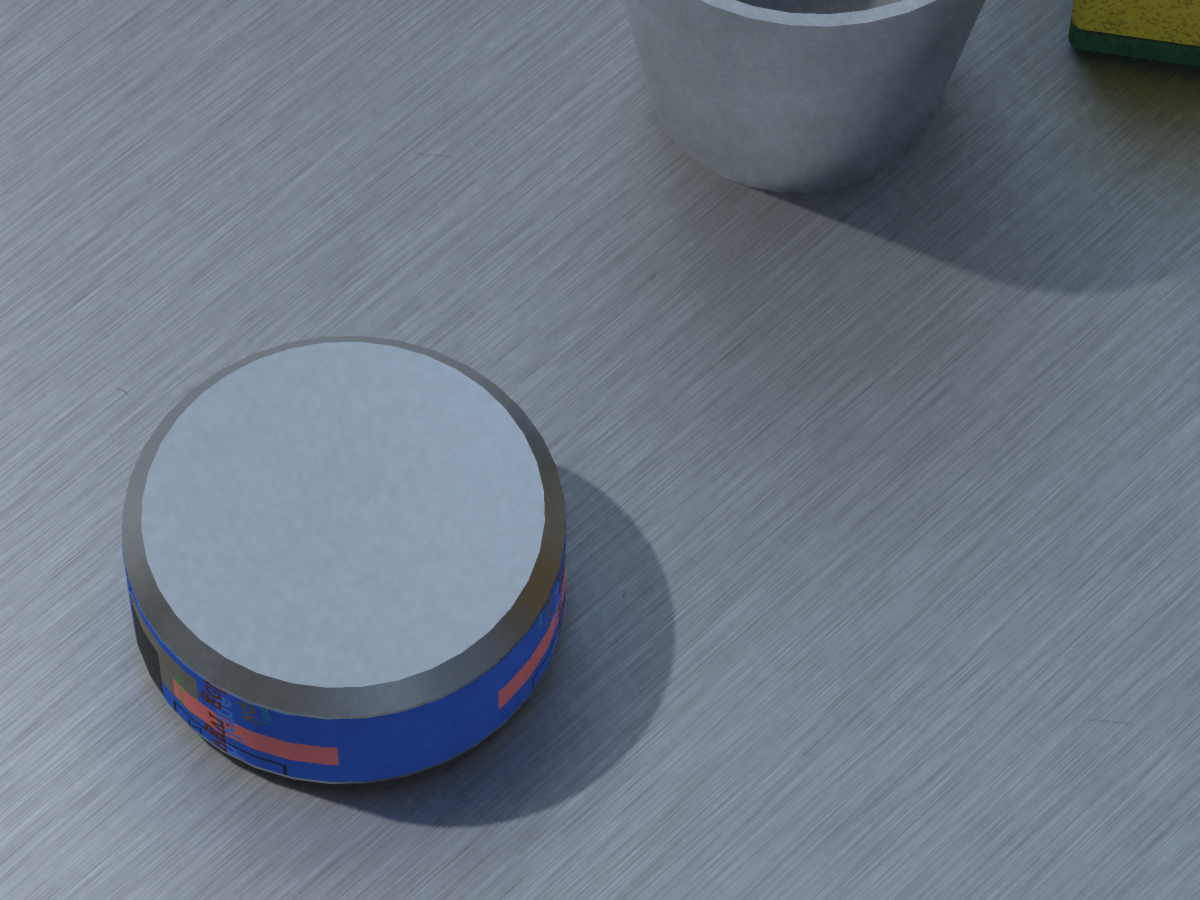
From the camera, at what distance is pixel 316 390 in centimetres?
89.8

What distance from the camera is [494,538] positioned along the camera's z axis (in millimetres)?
881

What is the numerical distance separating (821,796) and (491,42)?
0.628 ft

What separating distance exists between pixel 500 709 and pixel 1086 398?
142 mm

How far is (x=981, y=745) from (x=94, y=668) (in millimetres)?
173

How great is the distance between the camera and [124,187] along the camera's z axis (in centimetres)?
96.5

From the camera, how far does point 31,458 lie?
930 millimetres

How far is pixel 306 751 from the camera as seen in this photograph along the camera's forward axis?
0.877 meters

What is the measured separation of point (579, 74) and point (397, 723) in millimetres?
175

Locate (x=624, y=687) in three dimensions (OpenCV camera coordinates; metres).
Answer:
(0.005, 0.046, 0.904)

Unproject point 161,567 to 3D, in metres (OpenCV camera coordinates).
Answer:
(-0.083, 0.022, 0.876)

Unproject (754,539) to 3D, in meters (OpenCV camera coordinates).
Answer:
(0.031, 0.018, 0.922)

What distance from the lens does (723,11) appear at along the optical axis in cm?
89.8

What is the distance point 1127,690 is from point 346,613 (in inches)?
6.11

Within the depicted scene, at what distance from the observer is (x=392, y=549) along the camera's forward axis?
0.879 meters

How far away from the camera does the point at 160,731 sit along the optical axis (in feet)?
2.945

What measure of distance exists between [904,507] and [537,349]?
82 millimetres

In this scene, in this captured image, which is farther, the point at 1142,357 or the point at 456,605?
the point at 1142,357

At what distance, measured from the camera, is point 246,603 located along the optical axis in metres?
0.872
